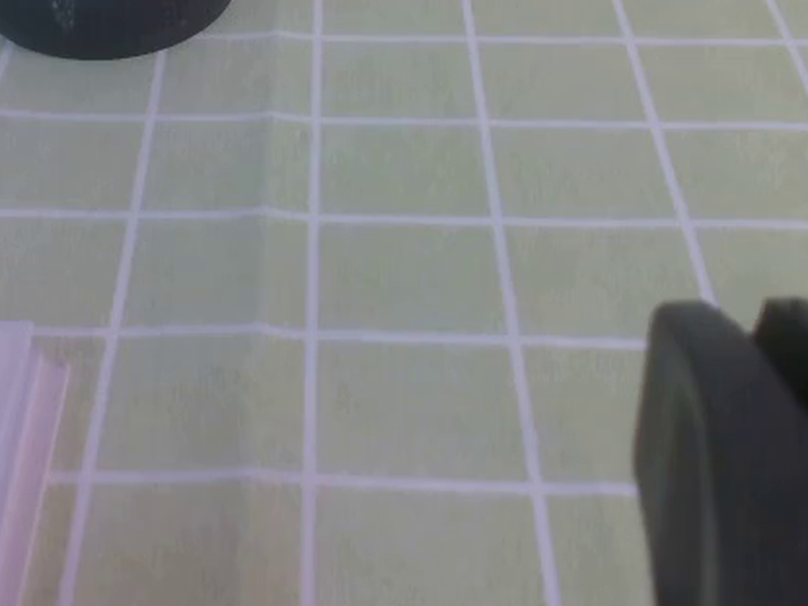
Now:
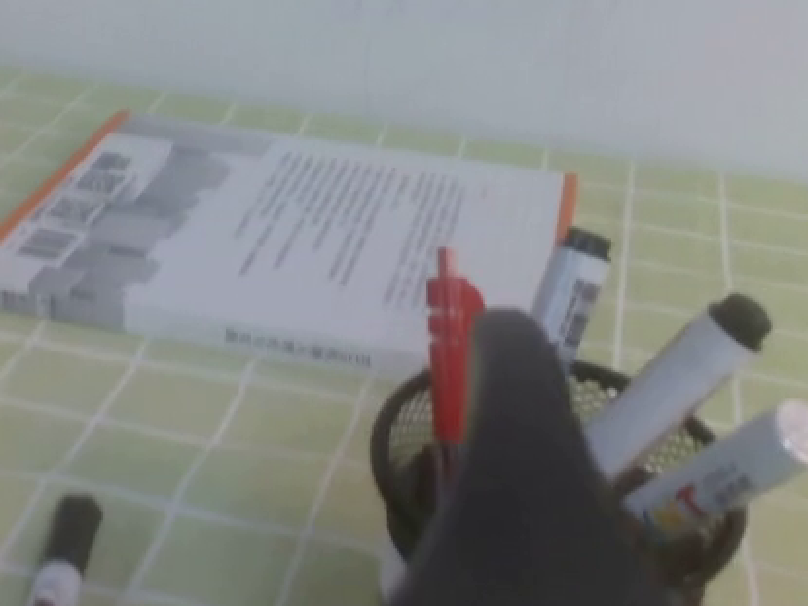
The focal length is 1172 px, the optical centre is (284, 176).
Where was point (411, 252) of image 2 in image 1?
out of view
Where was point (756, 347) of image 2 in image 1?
out of view
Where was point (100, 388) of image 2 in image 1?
out of view
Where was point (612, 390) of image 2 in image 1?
out of view
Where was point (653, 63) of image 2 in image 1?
out of view
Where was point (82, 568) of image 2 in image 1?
out of view
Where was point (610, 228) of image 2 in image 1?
out of view
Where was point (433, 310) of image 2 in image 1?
out of view
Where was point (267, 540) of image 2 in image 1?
out of view
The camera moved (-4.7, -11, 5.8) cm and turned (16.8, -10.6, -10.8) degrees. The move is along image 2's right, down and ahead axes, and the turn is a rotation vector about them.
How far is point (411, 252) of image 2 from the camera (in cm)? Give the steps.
In image 1: out of view, so can't triangulate
Estimated depth: about 54.1 cm
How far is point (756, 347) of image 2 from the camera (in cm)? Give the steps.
In image 1: out of view, so can't triangulate
Estimated depth: about 28.7 cm
